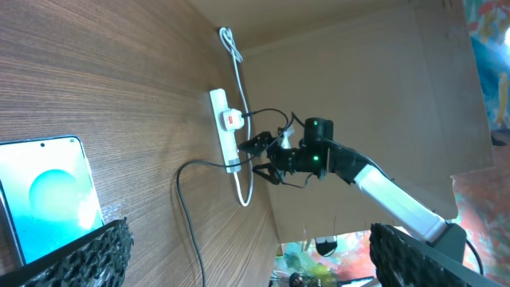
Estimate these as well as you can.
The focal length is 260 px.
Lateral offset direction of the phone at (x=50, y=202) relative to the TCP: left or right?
My answer: left.
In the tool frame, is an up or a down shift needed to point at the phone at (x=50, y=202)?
Move the gripper down.
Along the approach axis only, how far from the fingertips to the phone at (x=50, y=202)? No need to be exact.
Around 9 cm to go.
